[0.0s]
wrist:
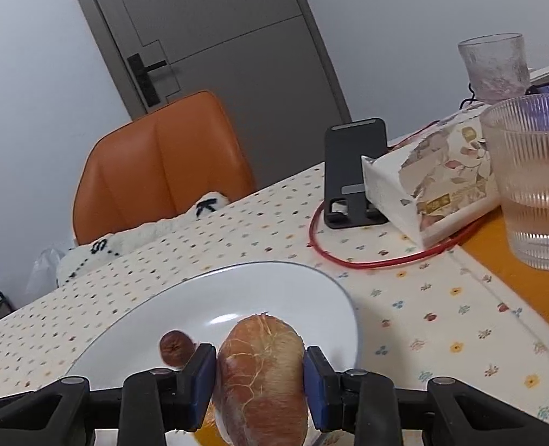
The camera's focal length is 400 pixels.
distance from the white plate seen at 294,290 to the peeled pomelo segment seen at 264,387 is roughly 14.8 centimeters
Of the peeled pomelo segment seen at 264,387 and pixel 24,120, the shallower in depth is the peeled pomelo segment seen at 264,387.
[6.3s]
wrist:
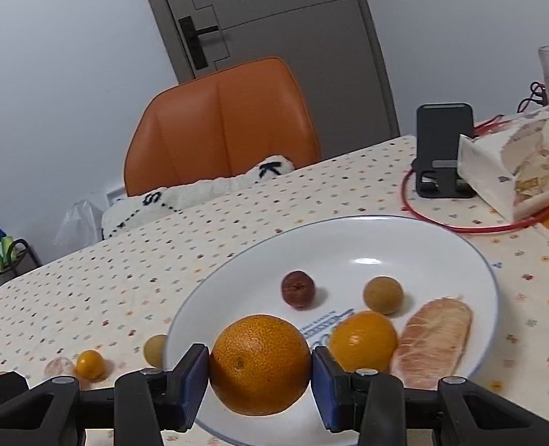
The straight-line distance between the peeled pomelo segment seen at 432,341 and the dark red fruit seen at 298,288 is 11.2 centimeters.
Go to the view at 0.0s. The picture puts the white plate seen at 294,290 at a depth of 25.8 centimeters.
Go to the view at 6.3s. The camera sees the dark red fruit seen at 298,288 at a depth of 28.3 centimeters.
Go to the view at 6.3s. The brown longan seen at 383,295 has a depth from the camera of 24.8 centimeters.
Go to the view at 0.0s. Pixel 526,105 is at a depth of 24.3 centimeters.
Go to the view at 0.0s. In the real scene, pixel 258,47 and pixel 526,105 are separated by 155.1 centimeters, point to point.
